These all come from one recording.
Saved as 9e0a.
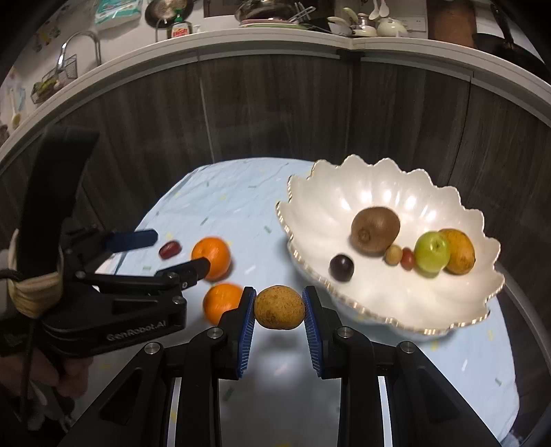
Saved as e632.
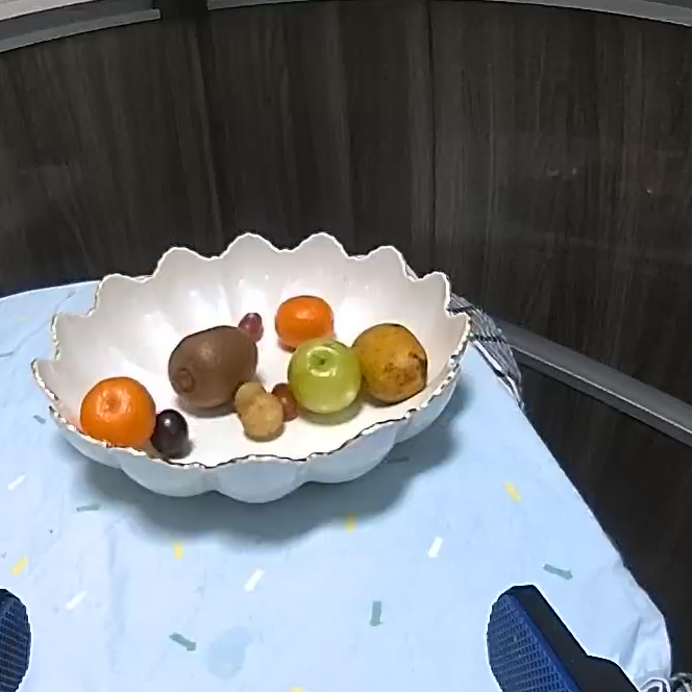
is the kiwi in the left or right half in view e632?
Left

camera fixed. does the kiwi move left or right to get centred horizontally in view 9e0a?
Left

